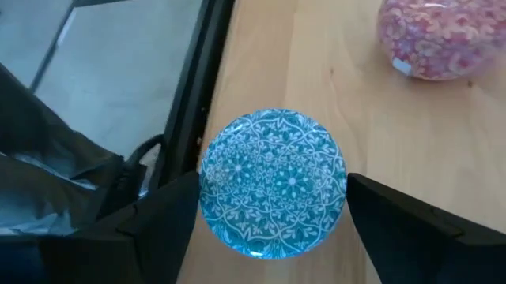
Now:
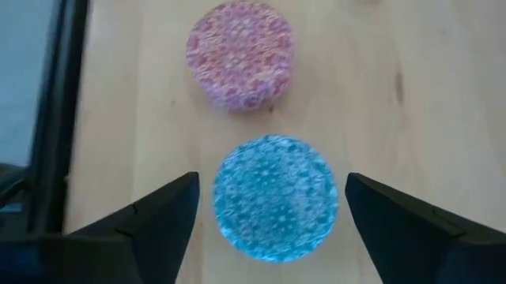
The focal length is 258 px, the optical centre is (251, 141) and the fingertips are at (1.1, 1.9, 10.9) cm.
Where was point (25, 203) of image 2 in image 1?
[161, 158]
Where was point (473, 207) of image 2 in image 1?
out of view
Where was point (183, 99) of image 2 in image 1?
[344, 67]
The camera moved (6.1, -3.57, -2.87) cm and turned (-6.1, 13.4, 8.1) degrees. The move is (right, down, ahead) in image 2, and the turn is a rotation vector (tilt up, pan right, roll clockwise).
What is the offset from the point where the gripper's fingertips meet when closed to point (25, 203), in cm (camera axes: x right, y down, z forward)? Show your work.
In image 1: (161, 158)
Lens distortion: small
Corrected for the turn = (161, 158) rotated by (6.1, -13.4, -8.1) degrees = (88, 149)
Disparity in x = 88 - 25 = 63 px
Pixels from centre = 88 - 251 = -163 px
Depth = (focal length × move right - pixels from centre × move ahead) / disparity = (258 × 6.1 - (-163) × (-2.87)) / 63 = (1573.8 - 467.81) / 63 = 1105.99 / 63 = 17.6 cm
Right of the camera ≈ -15.6 cm
Down from the camera ≈ 4.3 cm
Offset = (right, down, depth) - fingertips = (-15.6, 4.3, 17.6) - (1.1, 1.9, 10.9) = (-16.7, 2.4, 6.7) cm
Would the fingertips close on that exact spot? no
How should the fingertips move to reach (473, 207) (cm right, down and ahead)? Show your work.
In image 1: out of view, so can't triangulate
Estimated depth ≈ 15.2 cm
Right of the camera ≈ 13.3 cm
Down from the camera ≈ 4.0 cm
Offset = (right, down, depth) - fingertips = (13.3, 4.0, 15.2) - (1.1, 1.9, 10.9) = (12.2, 2.1, 4.3) cm
Would the fingertips close on that exact spot? no
